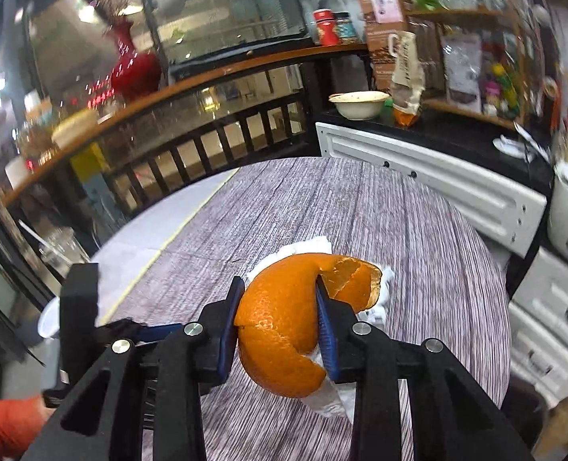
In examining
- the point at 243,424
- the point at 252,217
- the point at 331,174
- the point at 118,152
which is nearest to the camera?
the point at 243,424

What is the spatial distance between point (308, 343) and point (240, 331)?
0.028 metres

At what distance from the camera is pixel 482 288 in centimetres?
20.9

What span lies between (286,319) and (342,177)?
0.422 m

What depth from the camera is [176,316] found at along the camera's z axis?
294 millimetres

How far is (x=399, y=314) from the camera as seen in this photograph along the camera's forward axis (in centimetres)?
22.7

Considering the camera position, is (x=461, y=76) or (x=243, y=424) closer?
(x=243, y=424)

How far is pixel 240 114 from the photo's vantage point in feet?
4.162

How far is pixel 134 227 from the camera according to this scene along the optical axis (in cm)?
54.0

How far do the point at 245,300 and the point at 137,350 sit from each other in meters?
0.050

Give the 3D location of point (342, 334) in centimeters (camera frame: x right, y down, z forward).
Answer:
(2.0, 3.6, 7.8)

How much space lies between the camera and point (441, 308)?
0.214 m

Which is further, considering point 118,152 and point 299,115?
point 299,115

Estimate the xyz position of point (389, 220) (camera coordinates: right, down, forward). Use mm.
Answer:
(158, -15, 345)

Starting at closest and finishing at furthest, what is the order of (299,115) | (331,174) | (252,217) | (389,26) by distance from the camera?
(252,217) < (331,174) < (389,26) < (299,115)

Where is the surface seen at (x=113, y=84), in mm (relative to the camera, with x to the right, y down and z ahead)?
(-679, -577, 673)

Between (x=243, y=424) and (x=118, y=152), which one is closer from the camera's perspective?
(x=243, y=424)

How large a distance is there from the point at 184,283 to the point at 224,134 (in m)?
1.149

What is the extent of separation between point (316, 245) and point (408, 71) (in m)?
0.504

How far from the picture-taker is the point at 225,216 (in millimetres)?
466

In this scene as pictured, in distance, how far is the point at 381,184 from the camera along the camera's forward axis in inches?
16.63

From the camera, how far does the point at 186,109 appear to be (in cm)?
114.6

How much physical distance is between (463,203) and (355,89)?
2.948 feet
